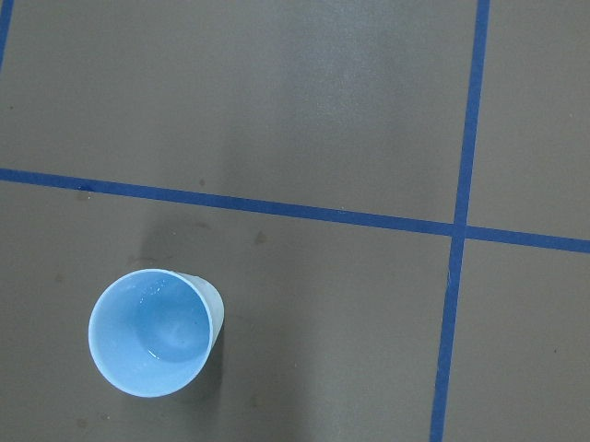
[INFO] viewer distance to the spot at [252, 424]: 0.332 meters
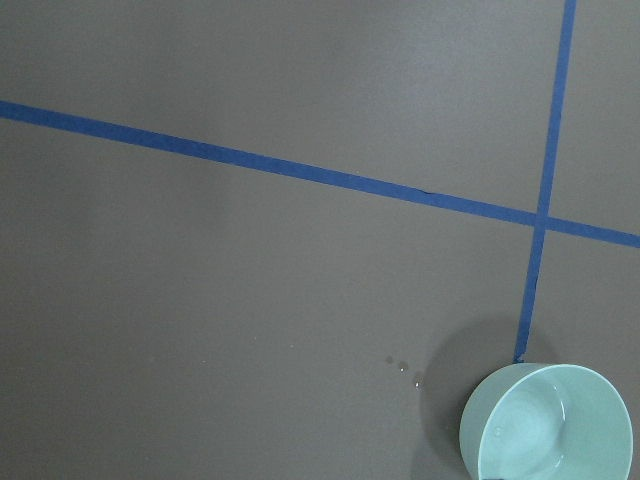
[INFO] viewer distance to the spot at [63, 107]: 0.281 meters
